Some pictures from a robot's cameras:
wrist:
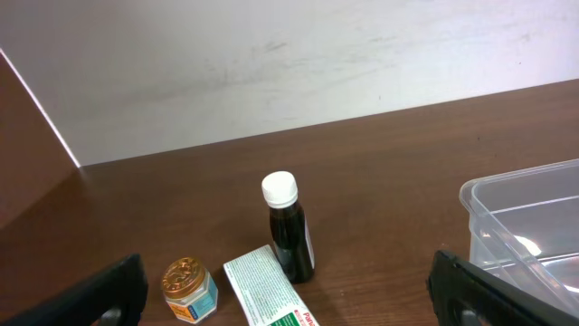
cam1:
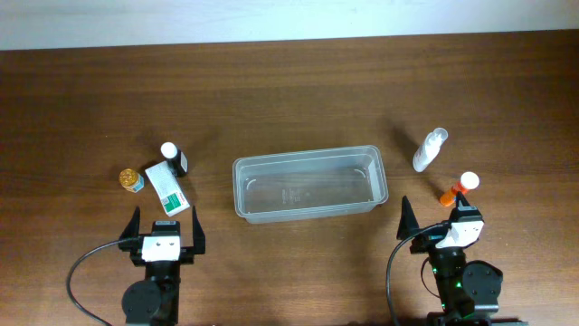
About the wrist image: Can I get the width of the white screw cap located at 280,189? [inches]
1.2
